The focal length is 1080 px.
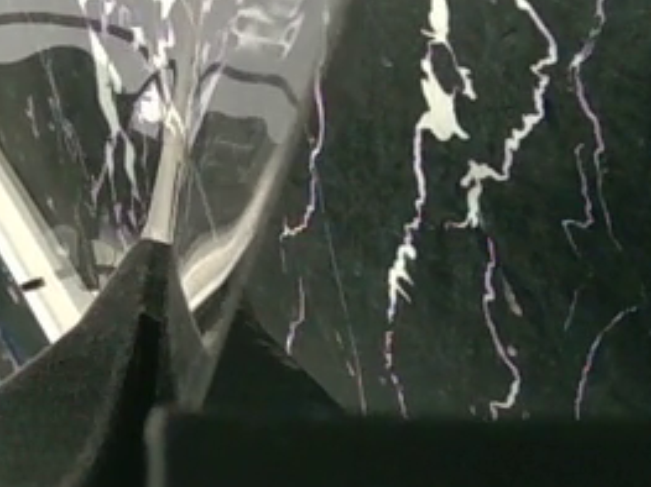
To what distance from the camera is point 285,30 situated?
0.607 ft

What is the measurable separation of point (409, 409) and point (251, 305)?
0.058m

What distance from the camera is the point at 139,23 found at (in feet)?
0.785

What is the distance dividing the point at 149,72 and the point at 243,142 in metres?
0.042

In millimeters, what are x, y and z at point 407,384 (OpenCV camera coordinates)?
(14, 24, 195)

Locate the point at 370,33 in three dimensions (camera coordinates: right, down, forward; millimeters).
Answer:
(7, -32, 163)

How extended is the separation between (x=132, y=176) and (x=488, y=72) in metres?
0.157

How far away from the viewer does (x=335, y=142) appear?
185mm

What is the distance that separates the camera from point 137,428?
0.270 ft

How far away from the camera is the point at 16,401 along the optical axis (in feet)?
0.287

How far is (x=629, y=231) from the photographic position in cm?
13.3

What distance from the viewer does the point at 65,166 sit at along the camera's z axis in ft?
1.104

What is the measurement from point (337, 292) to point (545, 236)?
6.5 cm

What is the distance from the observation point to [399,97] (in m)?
0.163

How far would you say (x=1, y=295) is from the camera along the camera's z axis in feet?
1.784

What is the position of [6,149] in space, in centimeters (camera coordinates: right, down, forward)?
(-12.0, -3.5, 39.3)
